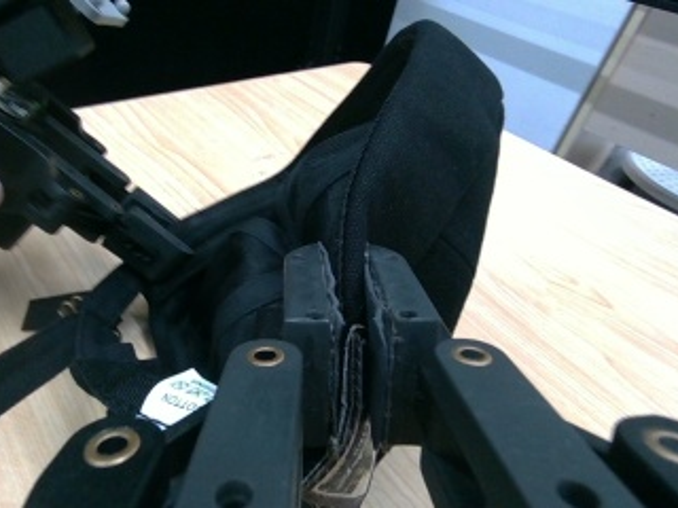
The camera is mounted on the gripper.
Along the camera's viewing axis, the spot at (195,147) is 15 inches out.
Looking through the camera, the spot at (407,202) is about 5 inches away.
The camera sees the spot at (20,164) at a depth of 6 inches.
